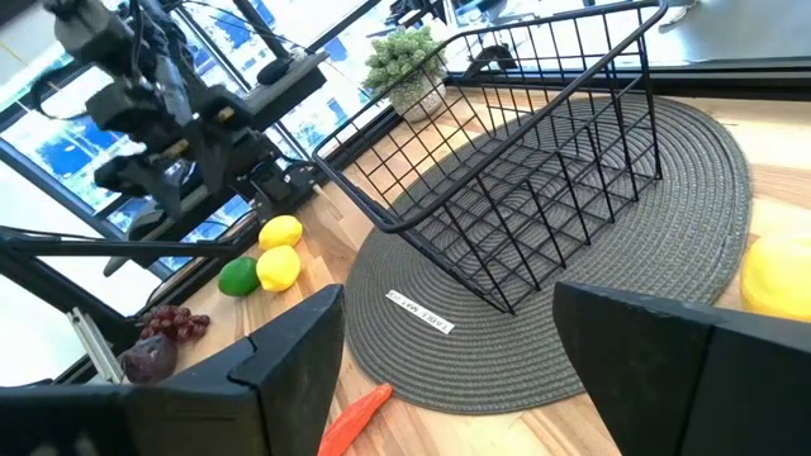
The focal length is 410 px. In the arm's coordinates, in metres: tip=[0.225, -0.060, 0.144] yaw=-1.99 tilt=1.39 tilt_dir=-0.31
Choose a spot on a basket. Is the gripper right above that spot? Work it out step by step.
Basket: at (499, 179)
Going straight down, the gripper lands: below the image
Gap right in the image ~ 0.008 m
Gap up in the image ~ 0.320 m
Image right, in the arm's axes = (cos(yaw), sin(yaw)) = (cos(-1.99), sin(-1.99)) = (-0.407, -0.913)
Image up, in the arm's axes = (-sin(yaw), cos(yaw)) = (0.913, -0.407)
Move = gap right * image right + gap up * image up = 0.008 * (-0.407, -0.913) + 0.320 * (0.913, -0.407) = (0.289, -0.138) m
Goal = tip + move = (0.225, -0.060) + (0.289, -0.138) = (0.514, -0.198) m
Length of the move = sqrt(0.289**2 + (-0.138)**2) = 0.320 m
Lined up (within 0.02 m)? 0.320 >= 0.02, so no
